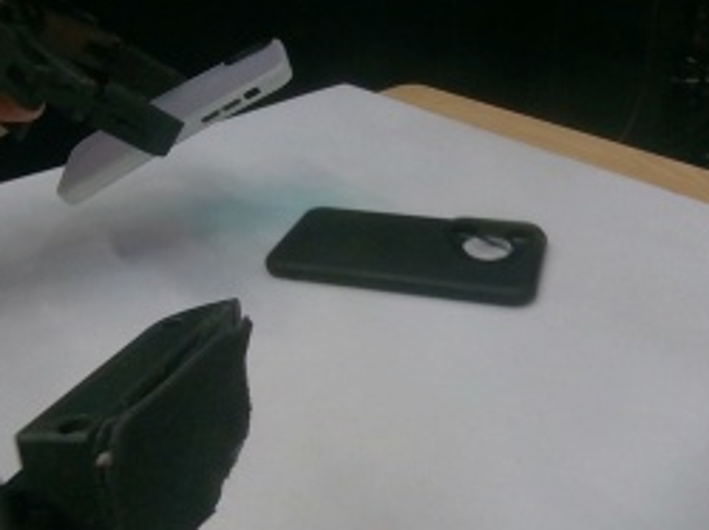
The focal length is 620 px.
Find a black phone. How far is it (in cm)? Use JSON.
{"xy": [412, 256], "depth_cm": 36.8}
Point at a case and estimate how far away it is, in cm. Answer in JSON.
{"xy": [231, 92], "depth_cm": 32.8}
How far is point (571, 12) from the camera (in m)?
1.49
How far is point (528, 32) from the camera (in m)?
1.53
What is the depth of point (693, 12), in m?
1.80
